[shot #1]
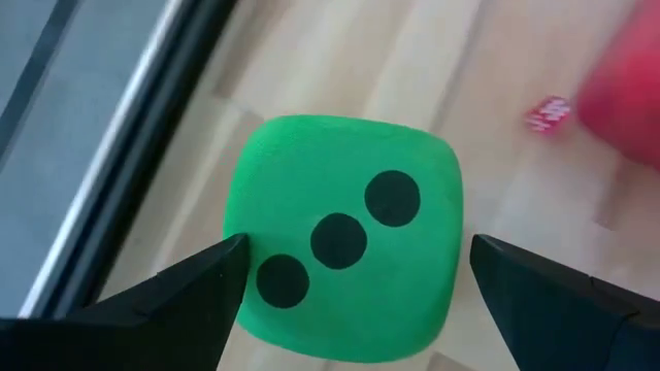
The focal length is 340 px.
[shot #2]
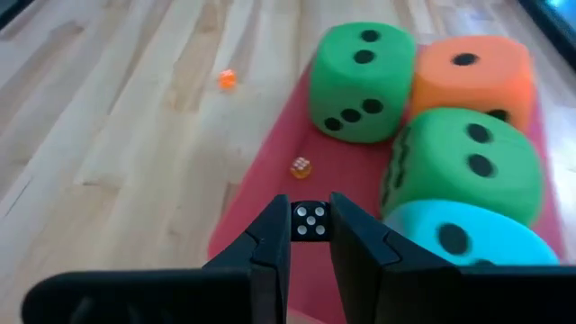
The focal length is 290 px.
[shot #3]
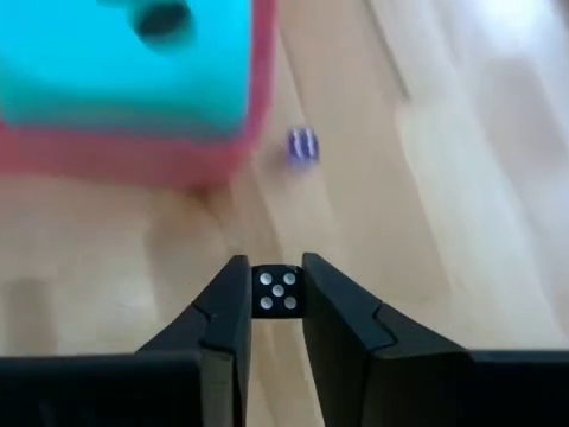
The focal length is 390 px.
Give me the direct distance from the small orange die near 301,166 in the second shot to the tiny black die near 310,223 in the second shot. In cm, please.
15.3 cm
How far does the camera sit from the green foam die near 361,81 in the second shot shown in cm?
21.7 cm
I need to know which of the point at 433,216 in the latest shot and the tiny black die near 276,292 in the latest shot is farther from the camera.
the point at 433,216 in the latest shot
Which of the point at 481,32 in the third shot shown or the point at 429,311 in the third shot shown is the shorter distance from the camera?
the point at 429,311 in the third shot shown
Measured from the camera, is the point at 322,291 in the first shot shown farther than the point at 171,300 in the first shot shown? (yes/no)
yes
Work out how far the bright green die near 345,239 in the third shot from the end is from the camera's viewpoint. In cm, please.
10.6 cm
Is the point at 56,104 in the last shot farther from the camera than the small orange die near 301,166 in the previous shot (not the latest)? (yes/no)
no
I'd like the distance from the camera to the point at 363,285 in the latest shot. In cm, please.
18.0 cm
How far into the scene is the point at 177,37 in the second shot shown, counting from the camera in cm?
37.3 cm
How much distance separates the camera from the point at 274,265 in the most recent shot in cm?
10.1 cm
